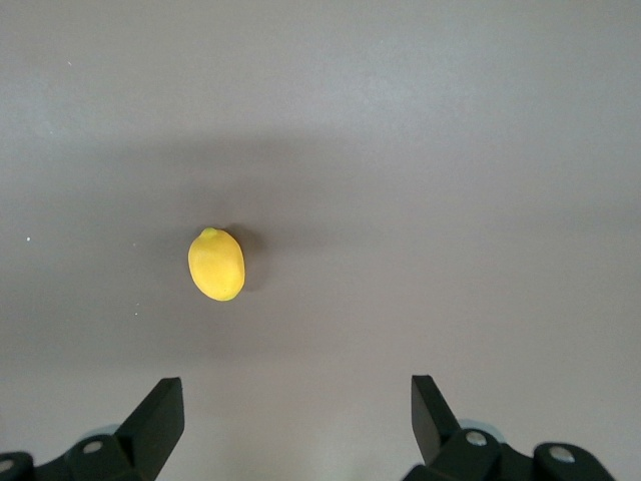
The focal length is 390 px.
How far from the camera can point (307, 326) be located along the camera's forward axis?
0.530 meters

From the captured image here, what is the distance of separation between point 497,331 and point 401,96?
340 millimetres

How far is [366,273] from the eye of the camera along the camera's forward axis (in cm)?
50.7

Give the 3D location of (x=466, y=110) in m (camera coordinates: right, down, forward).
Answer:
(0.166, -0.152, 0.447)

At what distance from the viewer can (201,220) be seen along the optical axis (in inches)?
19.06

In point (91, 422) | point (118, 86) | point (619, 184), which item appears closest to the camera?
point (118, 86)

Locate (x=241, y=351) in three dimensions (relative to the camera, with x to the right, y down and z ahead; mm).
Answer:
(-113, 152, 540)

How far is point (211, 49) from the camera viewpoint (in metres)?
0.425

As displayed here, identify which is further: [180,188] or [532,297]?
[532,297]

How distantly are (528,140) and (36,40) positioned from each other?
56.8 centimetres

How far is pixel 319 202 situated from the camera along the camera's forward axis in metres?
0.478

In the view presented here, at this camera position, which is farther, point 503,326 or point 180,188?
point 503,326

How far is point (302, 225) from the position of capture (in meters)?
0.487

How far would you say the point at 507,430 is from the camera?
0.586 metres

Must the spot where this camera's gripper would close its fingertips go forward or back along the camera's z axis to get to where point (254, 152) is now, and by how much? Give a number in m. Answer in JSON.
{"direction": "forward", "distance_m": 0.296}

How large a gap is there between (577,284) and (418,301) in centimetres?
21.4

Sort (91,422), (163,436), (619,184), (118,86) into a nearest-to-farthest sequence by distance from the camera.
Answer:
(163,436)
(118,86)
(619,184)
(91,422)

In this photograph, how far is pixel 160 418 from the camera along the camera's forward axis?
0.422ft

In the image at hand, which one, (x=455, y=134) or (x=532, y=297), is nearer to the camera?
(x=455, y=134)

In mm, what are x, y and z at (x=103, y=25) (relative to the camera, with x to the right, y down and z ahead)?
(-238, -235, 417)

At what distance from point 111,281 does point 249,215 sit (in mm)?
207

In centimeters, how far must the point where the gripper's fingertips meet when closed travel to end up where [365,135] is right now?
34.9

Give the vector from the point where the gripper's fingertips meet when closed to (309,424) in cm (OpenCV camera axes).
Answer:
(-0.9, 21.4, 41.6)

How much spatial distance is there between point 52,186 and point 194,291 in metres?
0.213

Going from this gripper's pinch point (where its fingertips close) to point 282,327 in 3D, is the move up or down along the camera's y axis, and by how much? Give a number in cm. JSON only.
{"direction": "down", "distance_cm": 5.7}

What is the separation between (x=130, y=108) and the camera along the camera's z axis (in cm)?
44.3

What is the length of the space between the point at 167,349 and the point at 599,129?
2.030 feet
